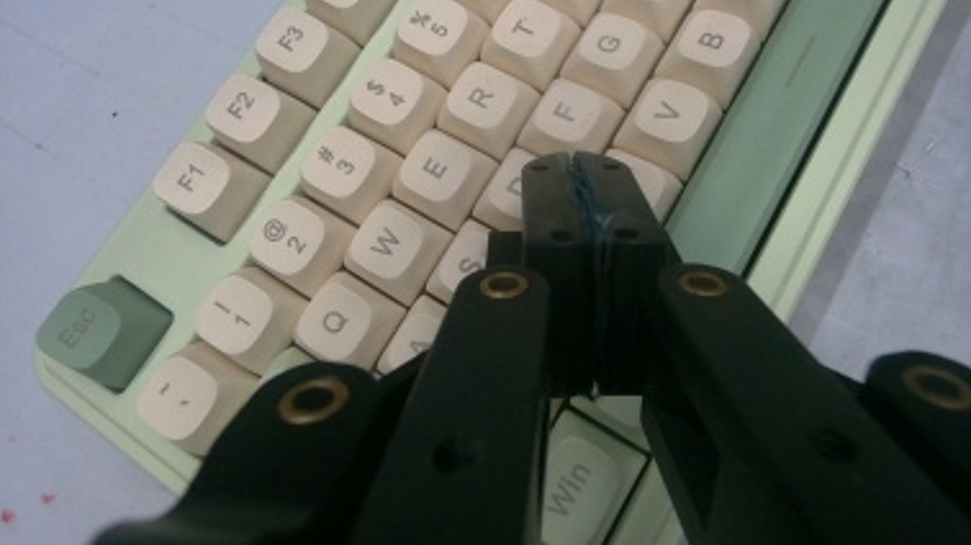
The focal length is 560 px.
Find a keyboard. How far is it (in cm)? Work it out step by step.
Position in the image: (694, 50)
Edges: (98, 255), (935, 16)
Size in pixels = sqrt((935 - 98)**2 + (255 - 16)**2) = 870 px
Physical size ~ 19.7 cm
Depth = focal length * physical size / size in pixels = 560 * 19.7 / 870 = 12.7 cm
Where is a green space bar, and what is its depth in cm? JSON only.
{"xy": [735, 188], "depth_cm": 10.9}
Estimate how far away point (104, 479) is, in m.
0.145
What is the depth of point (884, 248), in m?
0.127
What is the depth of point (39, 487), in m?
0.148
